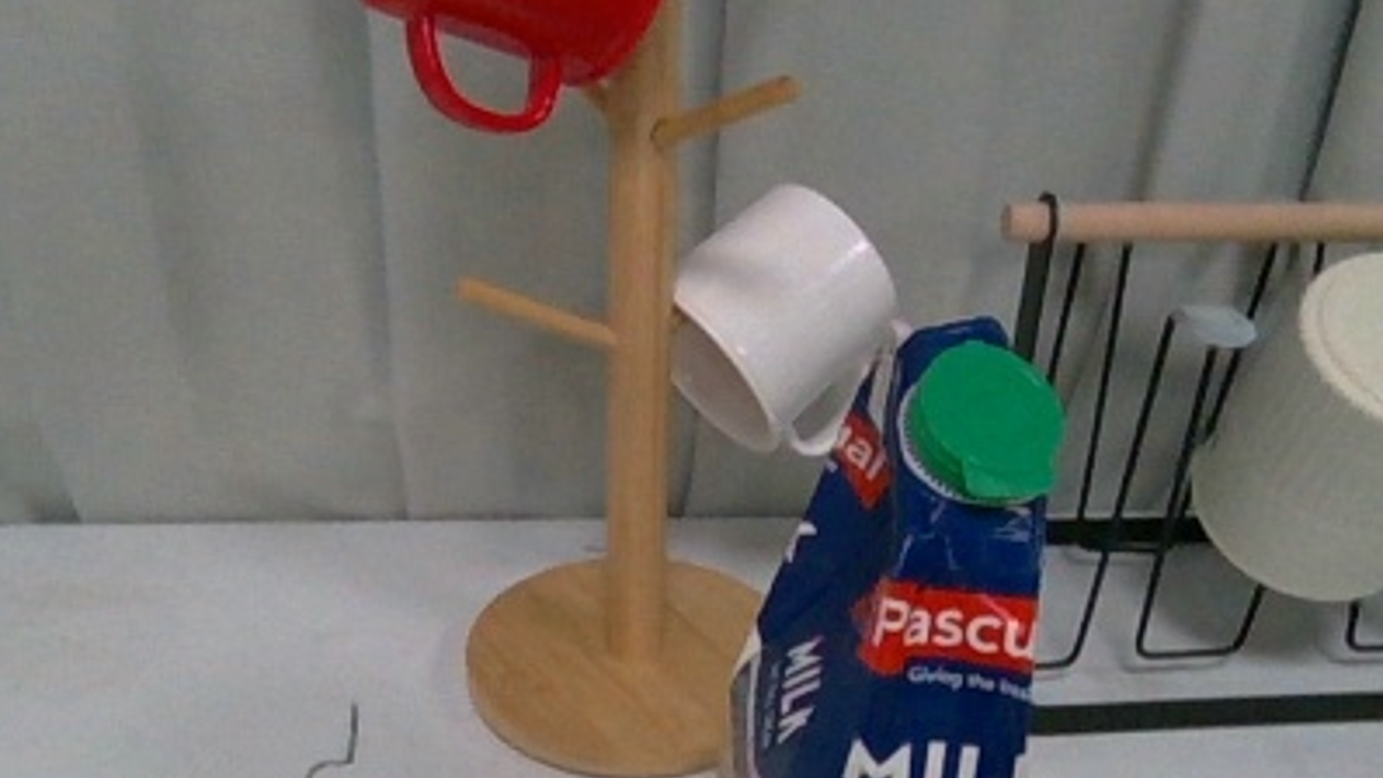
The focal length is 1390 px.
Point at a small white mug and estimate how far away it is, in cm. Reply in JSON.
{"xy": [776, 321], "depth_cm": 45.5}
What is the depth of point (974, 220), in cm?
54.0
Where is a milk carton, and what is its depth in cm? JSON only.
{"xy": [887, 745], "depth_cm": 28.9}
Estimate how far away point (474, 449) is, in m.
0.597
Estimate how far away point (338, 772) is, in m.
0.487
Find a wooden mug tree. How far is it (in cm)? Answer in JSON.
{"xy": [630, 359], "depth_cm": 45.4}
